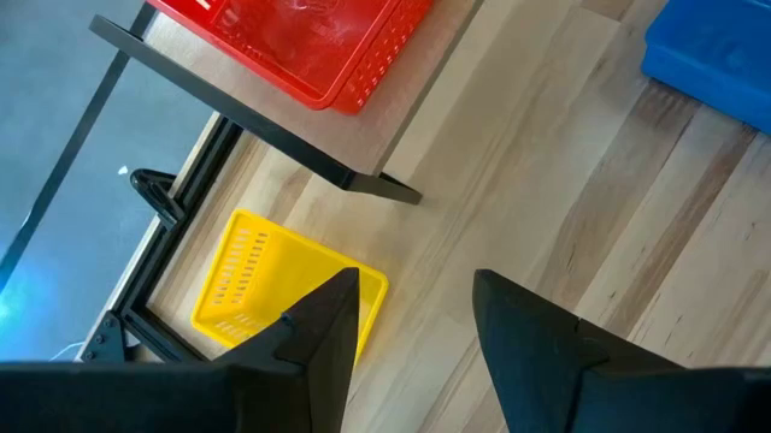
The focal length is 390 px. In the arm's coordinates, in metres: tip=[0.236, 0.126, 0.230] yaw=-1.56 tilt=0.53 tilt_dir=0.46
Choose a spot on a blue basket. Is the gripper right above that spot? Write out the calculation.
Blue basket: pixel (707, 55)
Where the gripper would land: (469, 275)
Error right in the picture ≈ 0.172 m
Error up in the picture ≈ 0.154 m
Picture right, in the arm's axes = (cos(yaw), sin(yaw)) = (cos(-1.56), sin(-1.56)) = (0.011, -1.000)
Picture up, in the arm's axes = (-sin(yaw), cos(yaw)) = (1.000, 0.011)
Move = error right × picture right + error up × picture up = 0.172 × (0.011, -1.000) + 0.154 × (1.000, 0.011) = (0.156, -0.170) m
New position = tip + move = (0.236, 0.126) + (0.156, -0.170) = (0.392, -0.044) m
Length of the move = √(0.156² + (-0.170)²) = 0.231 m
Lined up (within 0.02 m)? 0.231 ≥ 0.02, so no
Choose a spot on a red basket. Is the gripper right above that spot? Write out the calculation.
Red basket: pixel (319, 46)
Where the gripper would land: (469, 275)
Error right in the picture ≈ -0.077 m
Error up in the picture ≈ 0.140 m
Picture right, in the arm's axes = (cos(yaw), sin(yaw)) = (cos(-1.56), sin(-1.56)) = (0.011, -1.000)
Picture up, in the arm's axes = (-sin(yaw), cos(yaw)) = (1.000, 0.011)
Move = error right × picture right + error up × picture up = -0.077 × (0.011, -1.000) + 0.140 × (1.000, 0.011) = (0.139, 0.079) m
New position = tip + move = (0.236, 0.126) + (0.139, 0.079) = (0.375, 0.205) m
Length of the move = √(0.139² + 0.079²) = 0.160 m
Lined up (within 0.02 m)? 0.160 ≥ 0.02, so no
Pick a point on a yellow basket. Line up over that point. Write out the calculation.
Yellow basket: pixel (271, 265)
Where the gripper would land: (469, 275)
Error right in the picture ≈ -0.195 m
Error up in the picture ≈ 0.010 m
Picture right, in the arm's axes = (cos(yaw), sin(yaw)) = (cos(-1.56), sin(-1.56)) = (0.011, -1.000)
Picture up, in the arm's axes = (-sin(yaw), cos(yaw)) = (1.000, 0.011)
Move = error right × picture right + error up × picture up = -0.195 × (0.011, -1.000) + 0.010 × (1.000, 0.011) = (0.008, 0.195) m
New position = tip + move = (0.236, 0.126) + (0.008, 0.195) = (0.244, 0.321) m
Length of the move = √(0.008² + 0.195²) = 0.195 m
Lined up already (within 0.02 m)? 0.195 ≥ 0.02, so no
